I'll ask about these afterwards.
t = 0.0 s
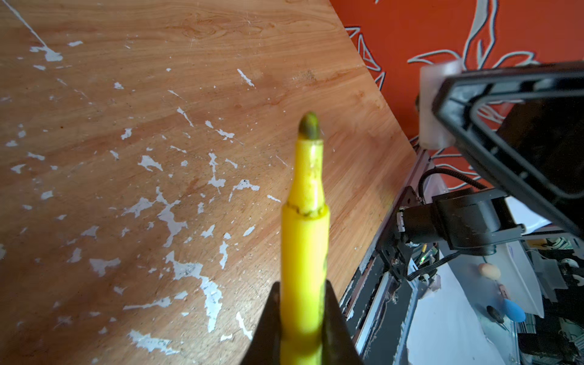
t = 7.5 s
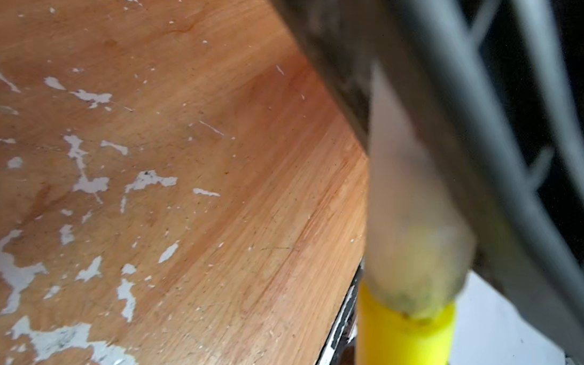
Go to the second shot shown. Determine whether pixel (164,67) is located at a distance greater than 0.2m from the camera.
Yes.
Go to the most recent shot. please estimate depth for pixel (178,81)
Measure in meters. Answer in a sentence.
Pixel (178,81) sits about 0.307m away.
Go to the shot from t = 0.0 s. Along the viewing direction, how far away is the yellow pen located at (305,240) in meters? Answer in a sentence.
It's roughly 0.063m from the lens.
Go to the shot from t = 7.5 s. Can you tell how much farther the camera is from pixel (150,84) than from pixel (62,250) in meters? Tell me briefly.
0.057m, approximately.
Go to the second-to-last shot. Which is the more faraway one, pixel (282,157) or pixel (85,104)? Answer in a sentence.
Pixel (282,157), it's more distant.
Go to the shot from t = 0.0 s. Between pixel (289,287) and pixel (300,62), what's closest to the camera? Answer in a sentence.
Pixel (289,287) is the nearer one.
